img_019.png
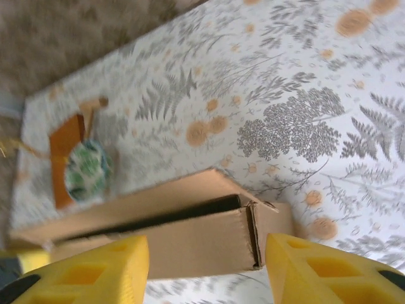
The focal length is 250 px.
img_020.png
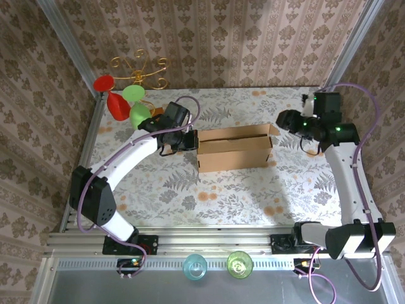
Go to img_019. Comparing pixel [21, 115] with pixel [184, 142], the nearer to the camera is pixel [184, 142].
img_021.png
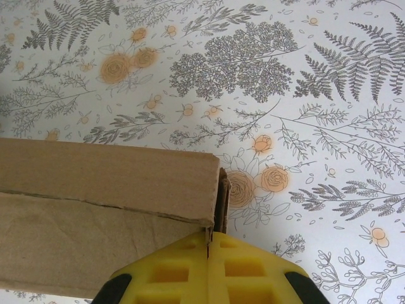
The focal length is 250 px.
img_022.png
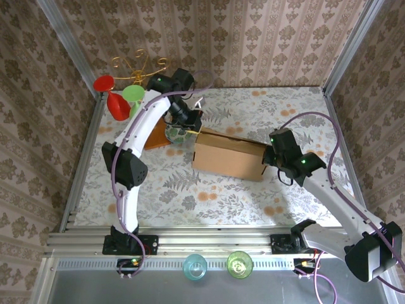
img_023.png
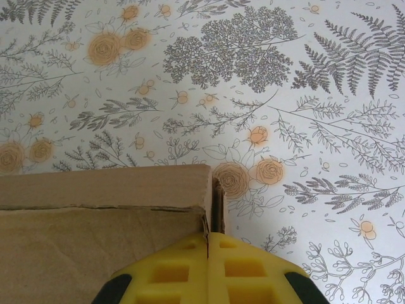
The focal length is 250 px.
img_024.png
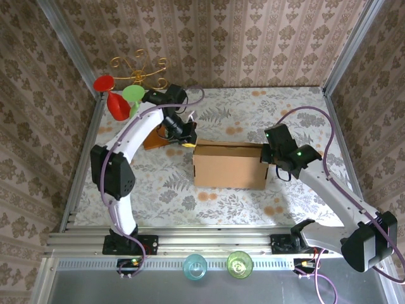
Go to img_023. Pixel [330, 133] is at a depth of 252 mm.
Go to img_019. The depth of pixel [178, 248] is 223 mm.
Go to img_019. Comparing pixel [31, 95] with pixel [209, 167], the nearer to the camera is pixel [209, 167].
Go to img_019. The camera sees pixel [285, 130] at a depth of 360 mm.
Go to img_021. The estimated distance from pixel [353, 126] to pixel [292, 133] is 61 mm.
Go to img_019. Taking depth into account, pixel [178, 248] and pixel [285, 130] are 230 mm apart.
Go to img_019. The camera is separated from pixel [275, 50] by 393 mm.
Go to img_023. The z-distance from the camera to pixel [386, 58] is 259 mm.
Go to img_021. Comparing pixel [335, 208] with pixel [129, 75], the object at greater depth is pixel [129, 75].
